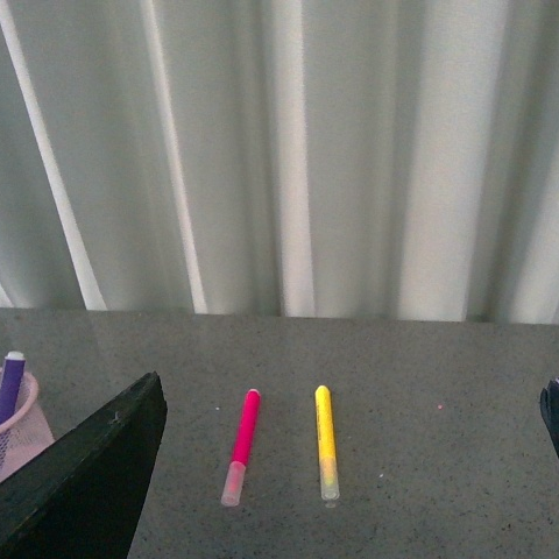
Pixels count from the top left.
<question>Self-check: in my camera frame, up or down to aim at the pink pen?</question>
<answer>down</answer>
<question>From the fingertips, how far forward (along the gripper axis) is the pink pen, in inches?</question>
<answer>7.6</answer>
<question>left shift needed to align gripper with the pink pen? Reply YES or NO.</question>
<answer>YES</answer>
